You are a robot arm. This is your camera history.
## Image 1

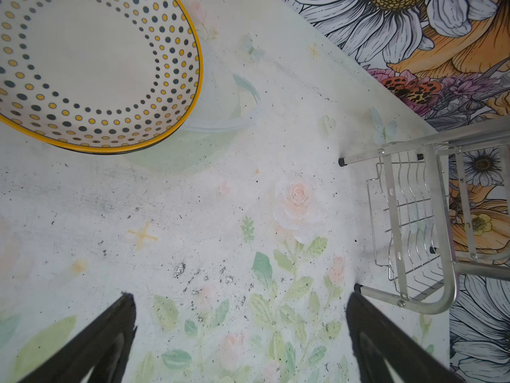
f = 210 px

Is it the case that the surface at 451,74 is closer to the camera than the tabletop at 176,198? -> nope
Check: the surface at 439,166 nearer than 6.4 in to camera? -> nope
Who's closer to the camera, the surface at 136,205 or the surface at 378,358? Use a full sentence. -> Of the surface at 136,205 and the surface at 378,358, nearest the camera position is the surface at 378,358.
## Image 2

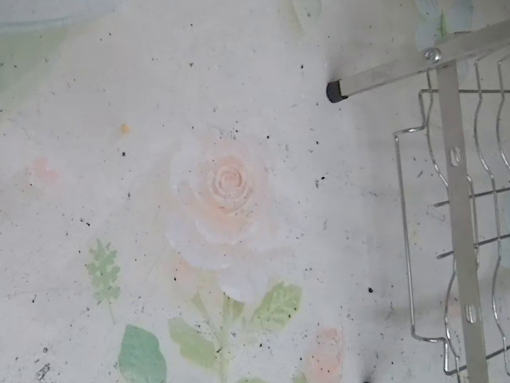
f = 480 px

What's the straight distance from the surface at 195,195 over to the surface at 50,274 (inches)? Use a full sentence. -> The distance separating the surface at 195,195 and the surface at 50,274 is roughly 4.4 in.
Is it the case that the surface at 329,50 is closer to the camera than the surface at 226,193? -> nope
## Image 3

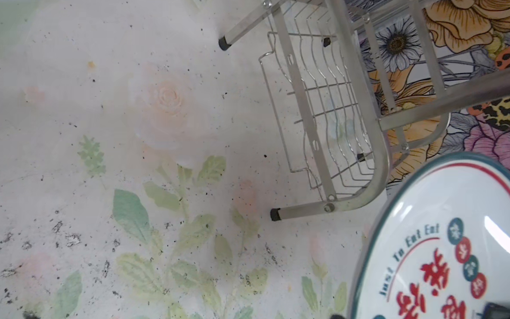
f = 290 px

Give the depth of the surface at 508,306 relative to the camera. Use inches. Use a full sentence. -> From the lens, the surface at 508,306 is about 10.7 in away.
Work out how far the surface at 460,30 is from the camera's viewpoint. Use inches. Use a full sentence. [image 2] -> The scene depth at the surface at 460,30 is 22.3 in.
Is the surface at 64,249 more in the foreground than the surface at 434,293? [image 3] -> yep
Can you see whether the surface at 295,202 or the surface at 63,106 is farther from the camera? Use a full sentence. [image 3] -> Of the surface at 295,202 and the surface at 63,106, the one sitting further away is the surface at 295,202.
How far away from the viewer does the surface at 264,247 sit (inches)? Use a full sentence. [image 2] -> Looking through the camera, the surface at 264,247 is about 14.3 in away.
